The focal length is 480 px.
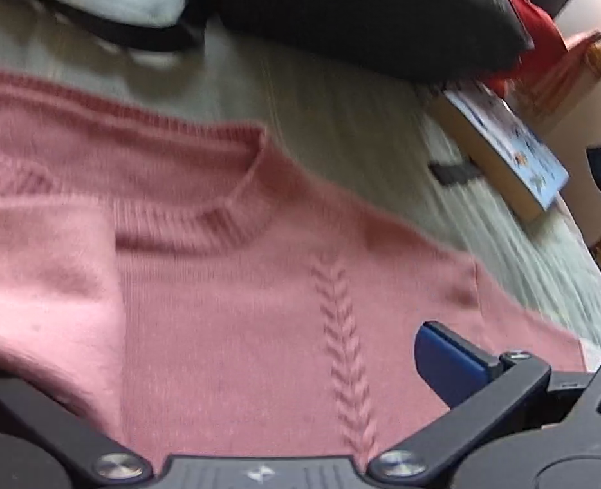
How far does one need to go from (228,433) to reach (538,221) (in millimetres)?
504

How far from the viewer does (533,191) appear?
0.509 m

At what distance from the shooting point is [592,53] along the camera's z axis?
5.049 ft

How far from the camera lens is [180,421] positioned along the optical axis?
15.6cm

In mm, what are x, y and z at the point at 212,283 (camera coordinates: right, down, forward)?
(-37, 17, 203)

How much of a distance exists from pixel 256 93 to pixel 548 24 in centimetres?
63.5

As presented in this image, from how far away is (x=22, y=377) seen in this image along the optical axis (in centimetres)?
8.5

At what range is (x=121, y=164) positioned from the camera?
0.718 feet

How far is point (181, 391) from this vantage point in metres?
0.164

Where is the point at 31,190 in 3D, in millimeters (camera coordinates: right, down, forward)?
(-110, -21, 174)

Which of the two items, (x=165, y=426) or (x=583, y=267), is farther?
(x=583, y=267)

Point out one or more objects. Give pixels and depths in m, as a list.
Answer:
- book (503,144): 0.552 m
- pink knit sweater (265,292): 0.216 m

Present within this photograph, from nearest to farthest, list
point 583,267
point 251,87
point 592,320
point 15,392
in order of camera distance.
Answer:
1. point 15,392
2. point 251,87
3. point 592,320
4. point 583,267

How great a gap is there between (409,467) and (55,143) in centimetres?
20.4

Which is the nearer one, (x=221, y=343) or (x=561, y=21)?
(x=221, y=343)

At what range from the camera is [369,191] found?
1.088ft

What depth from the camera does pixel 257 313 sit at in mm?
206

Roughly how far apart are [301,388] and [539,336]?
0.250 meters
